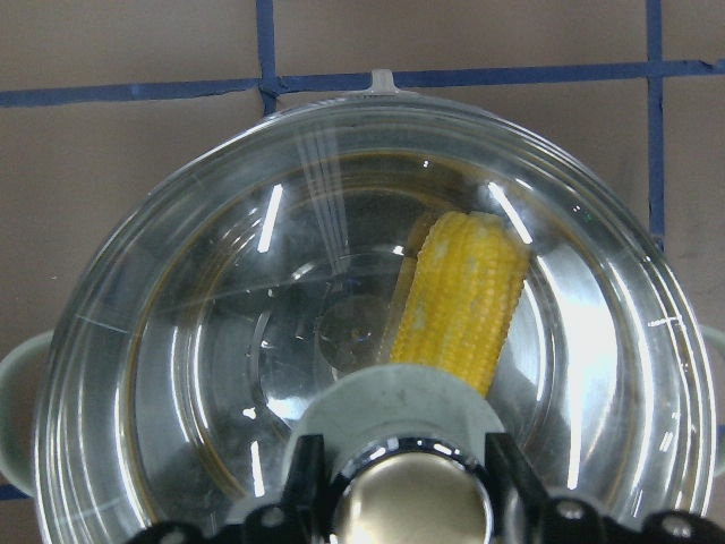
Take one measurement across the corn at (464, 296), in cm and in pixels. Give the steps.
True span ≈ 4.9 cm
Endpoints: (412, 280), (512, 312)
Apparent span = √((512 − 412)² + (312 − 280)²) = 105 px
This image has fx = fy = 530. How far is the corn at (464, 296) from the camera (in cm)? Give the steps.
Depth = focal length × true span ÷ apparent span = 530 × 4.9 ÷ 105 = 24.7 cm
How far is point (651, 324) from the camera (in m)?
0.208
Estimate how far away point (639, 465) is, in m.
0.217
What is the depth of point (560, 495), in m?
0.116
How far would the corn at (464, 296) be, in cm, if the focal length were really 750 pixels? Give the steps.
Depth = focal length × true span ÷ apparent span = 750 × 4.9 ÷ 105 = 35.0 cm
